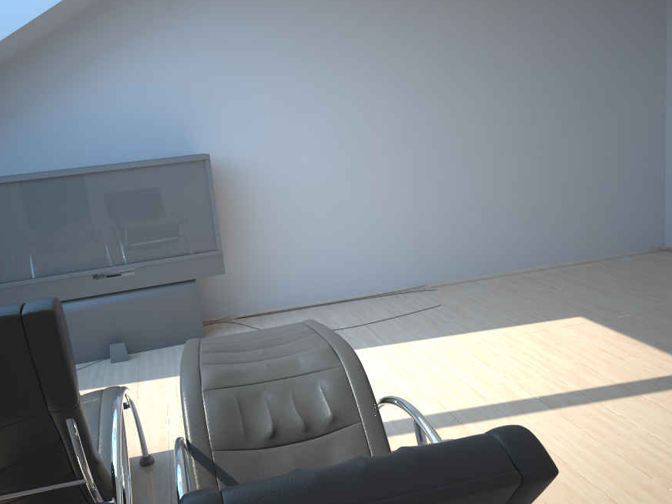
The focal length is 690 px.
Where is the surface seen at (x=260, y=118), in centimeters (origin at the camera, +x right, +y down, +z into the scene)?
(-63, -111, 573)

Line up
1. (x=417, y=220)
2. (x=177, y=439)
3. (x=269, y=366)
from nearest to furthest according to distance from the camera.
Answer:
(x=177, y=439), (x=269, y=366), (x=417, y=220)

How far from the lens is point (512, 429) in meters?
1.43

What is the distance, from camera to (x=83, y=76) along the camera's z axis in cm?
533

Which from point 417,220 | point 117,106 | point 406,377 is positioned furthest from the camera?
point 417,220

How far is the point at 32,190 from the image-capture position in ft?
16.1

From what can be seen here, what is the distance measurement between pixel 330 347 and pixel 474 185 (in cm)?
386

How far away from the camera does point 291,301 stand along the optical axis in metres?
6.05

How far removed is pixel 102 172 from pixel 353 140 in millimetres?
2117

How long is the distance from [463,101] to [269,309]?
2523 millimetres

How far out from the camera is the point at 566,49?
6.32m

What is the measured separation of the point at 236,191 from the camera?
18.9 feet

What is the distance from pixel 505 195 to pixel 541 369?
8.35ft

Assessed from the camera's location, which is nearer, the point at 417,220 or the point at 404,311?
the point at 404,311

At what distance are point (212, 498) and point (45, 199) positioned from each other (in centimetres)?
420

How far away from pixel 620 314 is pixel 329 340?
308 centimetres

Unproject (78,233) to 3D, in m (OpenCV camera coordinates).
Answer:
(-1.91, -0.13, 5.05)

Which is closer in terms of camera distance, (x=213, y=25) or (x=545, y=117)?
(x=213, y=25)

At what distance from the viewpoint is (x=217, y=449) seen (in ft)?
7.85

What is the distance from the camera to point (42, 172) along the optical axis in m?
4.92

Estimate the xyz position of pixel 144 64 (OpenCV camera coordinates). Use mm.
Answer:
(-1512, -1484, 5429)

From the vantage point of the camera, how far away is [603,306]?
5323 millimetres

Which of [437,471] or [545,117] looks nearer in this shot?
[437,471]
